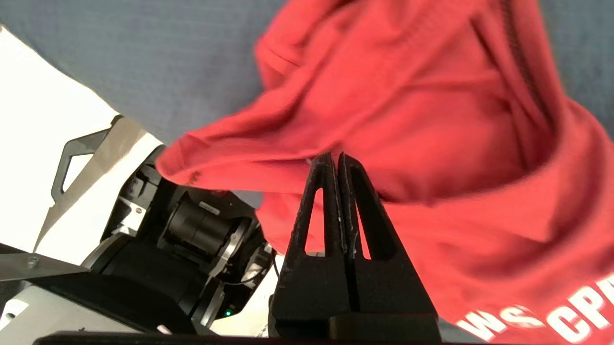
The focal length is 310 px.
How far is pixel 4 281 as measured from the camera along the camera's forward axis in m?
0.288

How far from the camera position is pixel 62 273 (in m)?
0.330

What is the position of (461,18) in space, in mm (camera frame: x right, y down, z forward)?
(66, -68, 132)

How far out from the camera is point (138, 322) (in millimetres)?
323

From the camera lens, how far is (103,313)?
31.8 cm

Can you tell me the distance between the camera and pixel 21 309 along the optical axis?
28.6 centimetres

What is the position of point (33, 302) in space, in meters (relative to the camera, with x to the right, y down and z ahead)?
(-0.265, 0.123, 0.293)

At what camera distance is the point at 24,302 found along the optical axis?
29.0cm

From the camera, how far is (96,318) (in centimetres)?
31.3

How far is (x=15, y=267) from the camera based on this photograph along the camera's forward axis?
305 millimetres

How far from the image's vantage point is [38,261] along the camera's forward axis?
12.80 inches
